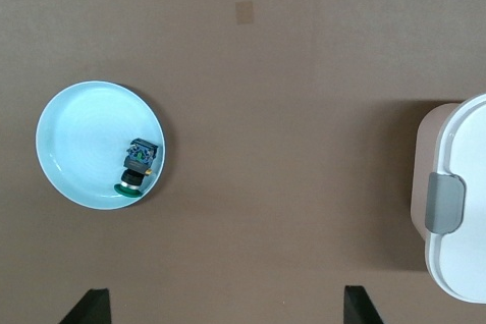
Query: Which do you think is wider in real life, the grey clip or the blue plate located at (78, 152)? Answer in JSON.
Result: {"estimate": "blue plate"}
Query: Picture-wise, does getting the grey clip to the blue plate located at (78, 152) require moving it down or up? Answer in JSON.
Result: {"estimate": "up"}
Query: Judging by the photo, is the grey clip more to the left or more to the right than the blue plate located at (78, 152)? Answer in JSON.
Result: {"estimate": "right"}
